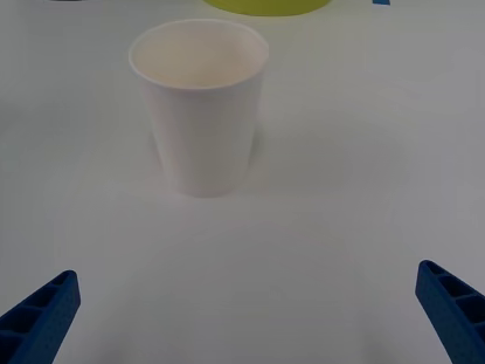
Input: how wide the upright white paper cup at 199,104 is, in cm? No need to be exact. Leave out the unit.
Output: 6
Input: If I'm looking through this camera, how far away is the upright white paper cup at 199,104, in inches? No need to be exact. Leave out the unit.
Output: 8
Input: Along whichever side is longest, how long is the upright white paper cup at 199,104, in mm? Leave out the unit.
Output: 98
